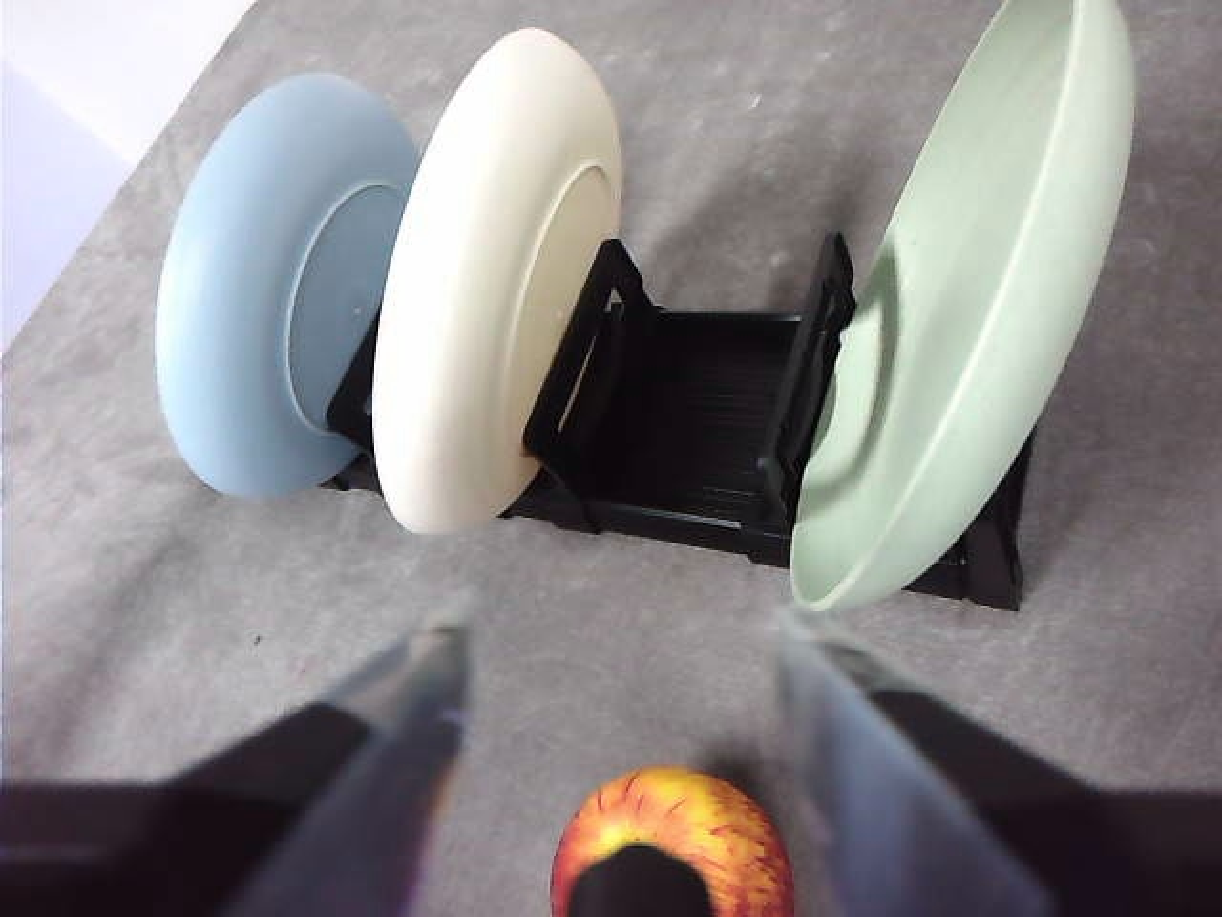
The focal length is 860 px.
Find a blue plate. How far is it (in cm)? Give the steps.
Location: (260, 287)
Opposite edges: (233, 493), (319, 74)
Size in pixels = √((319 - 233)² + (493 - 74)²) = 428 px
Real size ≈ 17.7 cm
Depth = focal length × real size / size in pixels = 860 × 17.7 / 428 = 35.6 cm
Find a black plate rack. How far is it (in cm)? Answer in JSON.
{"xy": [695, 430], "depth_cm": 39.5}
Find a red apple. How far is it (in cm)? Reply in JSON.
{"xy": [673, 839], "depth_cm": 25.5}
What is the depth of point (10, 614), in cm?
56.8
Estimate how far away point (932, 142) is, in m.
0.325
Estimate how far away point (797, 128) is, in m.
0.465
